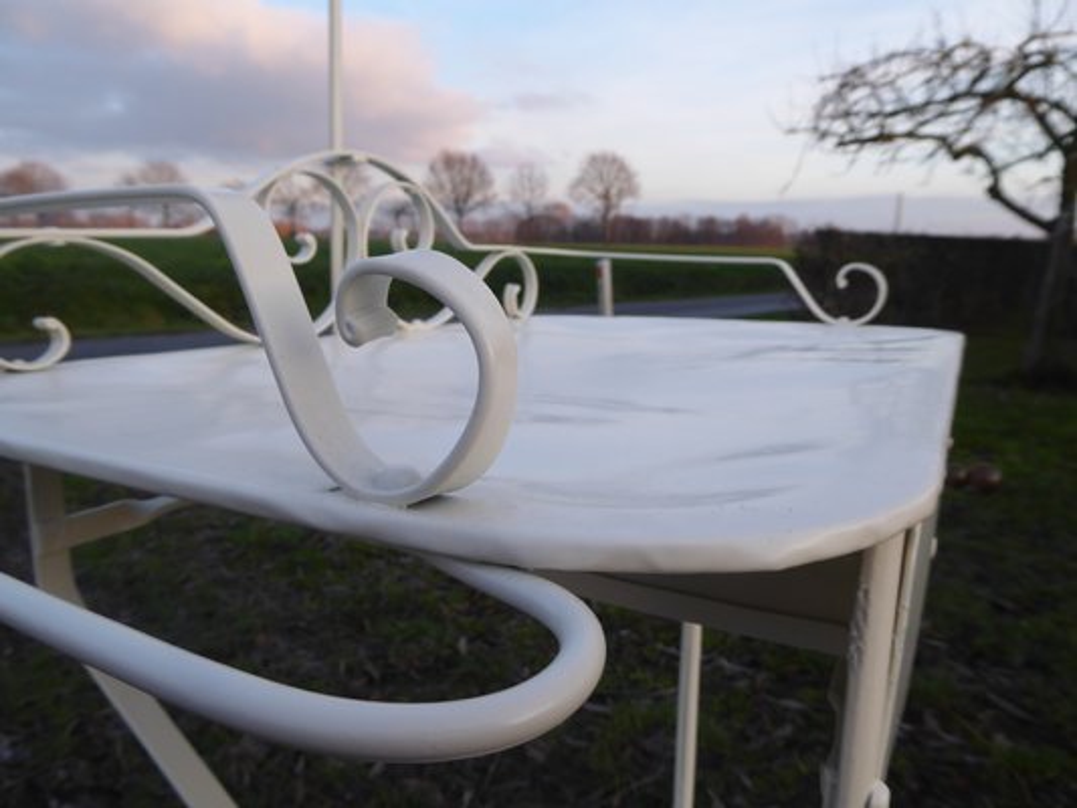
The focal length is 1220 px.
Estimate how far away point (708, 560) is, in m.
0.339
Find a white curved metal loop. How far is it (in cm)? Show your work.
Position in the image: (477, 326)
Endpoints: (395, 255), (494, 459)
Size in the image = sqrt((494 - 395)^2 + (459 - 255)^2) = 227 px
Physical size ≈ 6.5 cm
Distance = focal length * physical size / size in the image = 1220 * 6.5 / 227 = 34.9 cm
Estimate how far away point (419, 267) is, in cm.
34.6
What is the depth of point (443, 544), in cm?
35.1
